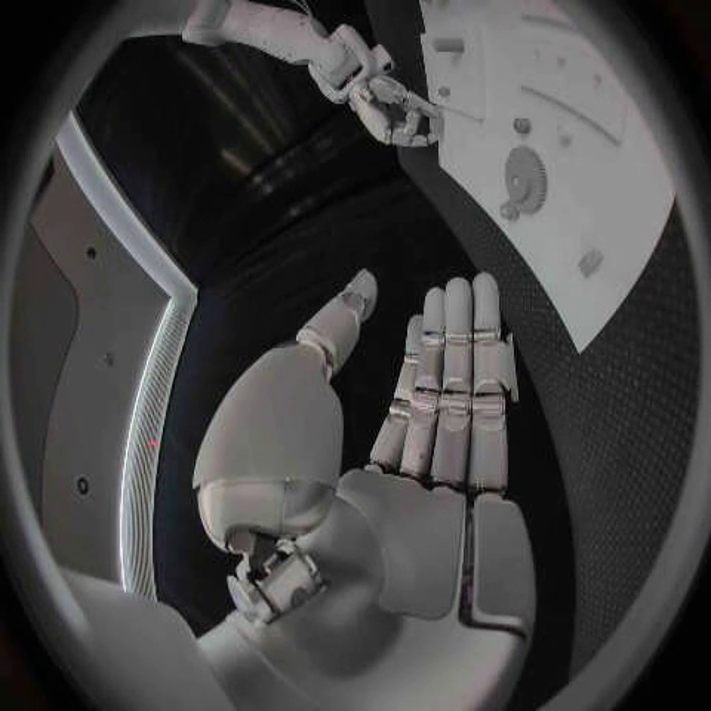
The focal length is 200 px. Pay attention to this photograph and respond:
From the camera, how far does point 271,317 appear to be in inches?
41.05

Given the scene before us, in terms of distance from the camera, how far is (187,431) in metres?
0.89

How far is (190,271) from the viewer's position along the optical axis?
4.599 ft

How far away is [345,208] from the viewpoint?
132.5cm

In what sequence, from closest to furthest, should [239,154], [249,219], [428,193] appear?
[428,193]
[239,154]
[249,219]

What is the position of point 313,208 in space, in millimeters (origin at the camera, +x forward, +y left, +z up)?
(1378, 355, 907)

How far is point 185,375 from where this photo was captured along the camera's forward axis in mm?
1112

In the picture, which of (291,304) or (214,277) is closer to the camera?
(291,304)

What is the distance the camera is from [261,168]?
1.05 metres

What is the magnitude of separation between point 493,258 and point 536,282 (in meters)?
0.11

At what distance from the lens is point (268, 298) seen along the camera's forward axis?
113.1 cm

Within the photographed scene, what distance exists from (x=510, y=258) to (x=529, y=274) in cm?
4.5

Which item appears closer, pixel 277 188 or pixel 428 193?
pixel 428 193

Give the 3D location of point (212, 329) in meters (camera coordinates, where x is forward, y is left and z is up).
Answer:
(1.218, 1.050, 0.147)

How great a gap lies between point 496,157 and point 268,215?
62.51 inches

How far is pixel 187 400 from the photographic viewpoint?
100.1cm

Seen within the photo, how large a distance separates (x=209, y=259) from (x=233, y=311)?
0.66 meters

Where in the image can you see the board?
(593, 150)
